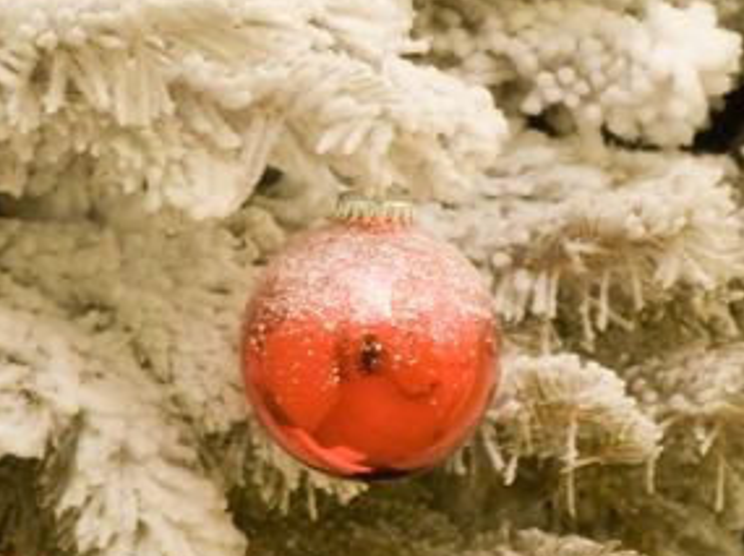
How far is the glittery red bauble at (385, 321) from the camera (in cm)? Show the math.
Edges: (368, 200), (368, 478)
True size ≈ 7.5 cm
Size in the image = 478 - 200 = 278 px
Focal length ≈ 4640 px
Distance = focal length × true size / size in the image = 4640 × 7.5 / 278 = 125.2 cm
